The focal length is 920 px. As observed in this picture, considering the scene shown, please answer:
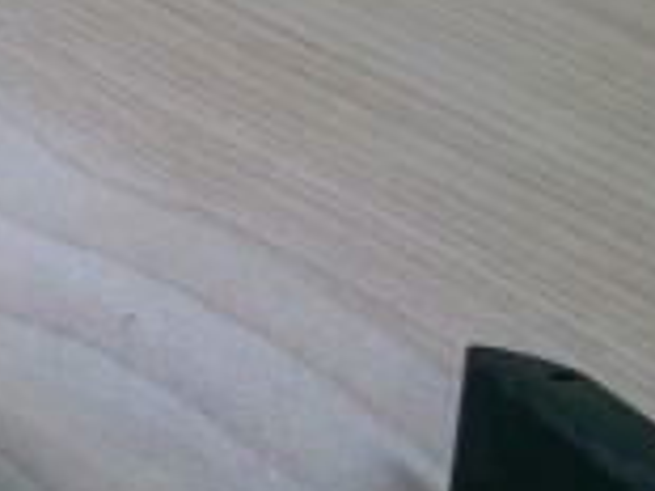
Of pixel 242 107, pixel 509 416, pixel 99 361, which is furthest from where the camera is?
pixel 242 107

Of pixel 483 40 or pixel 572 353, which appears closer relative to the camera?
pixel 572 353

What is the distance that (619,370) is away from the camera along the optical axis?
128 millimetres

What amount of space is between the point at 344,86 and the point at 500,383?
7.6 cm

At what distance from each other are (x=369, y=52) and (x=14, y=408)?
8.3 cm

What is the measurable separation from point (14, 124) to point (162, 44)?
0.029m

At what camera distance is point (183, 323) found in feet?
0.394

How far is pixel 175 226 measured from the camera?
0.129 m

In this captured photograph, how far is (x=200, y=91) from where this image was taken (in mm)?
146

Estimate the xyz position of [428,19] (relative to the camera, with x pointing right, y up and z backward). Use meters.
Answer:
(0.015, 0.037, -0.165)

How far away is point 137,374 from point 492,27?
0.088 m

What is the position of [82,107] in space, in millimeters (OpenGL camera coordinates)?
(-38, 21, -140)

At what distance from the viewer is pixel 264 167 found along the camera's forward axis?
139 millimetres

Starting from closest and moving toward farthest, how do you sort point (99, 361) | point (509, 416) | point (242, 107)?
point (509, 416) < point (99, 361) < point (242, 107)

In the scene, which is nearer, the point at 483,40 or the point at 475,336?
the point at 475,336

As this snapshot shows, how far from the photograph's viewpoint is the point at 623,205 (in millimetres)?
146

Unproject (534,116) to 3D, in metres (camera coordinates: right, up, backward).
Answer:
(0.030, 0.019, -0.154)

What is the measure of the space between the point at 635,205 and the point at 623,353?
0.026m

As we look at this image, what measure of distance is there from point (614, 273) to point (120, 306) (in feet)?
0.223

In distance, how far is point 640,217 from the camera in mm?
145

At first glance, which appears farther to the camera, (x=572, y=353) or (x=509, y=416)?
(x=572, y=353)

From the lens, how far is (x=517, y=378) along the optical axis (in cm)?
8.7

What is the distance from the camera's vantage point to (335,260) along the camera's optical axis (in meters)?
0.131
